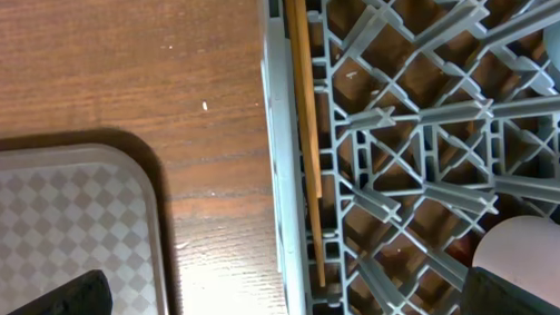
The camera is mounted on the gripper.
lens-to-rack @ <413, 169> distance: 11 in.
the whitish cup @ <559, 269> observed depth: 8 in.
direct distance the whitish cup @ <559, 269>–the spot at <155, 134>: 11 in.
